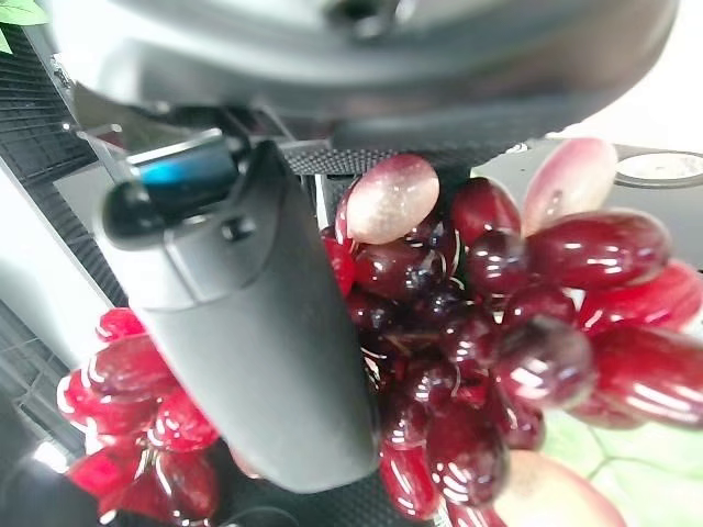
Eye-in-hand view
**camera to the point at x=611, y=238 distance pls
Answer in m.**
0.081

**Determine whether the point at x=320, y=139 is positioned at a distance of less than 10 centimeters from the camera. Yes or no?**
yes

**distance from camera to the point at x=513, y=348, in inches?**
3.3

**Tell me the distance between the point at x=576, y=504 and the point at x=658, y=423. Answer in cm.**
3.2

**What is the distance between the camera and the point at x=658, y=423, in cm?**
7.8

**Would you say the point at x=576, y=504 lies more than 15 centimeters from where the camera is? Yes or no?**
no

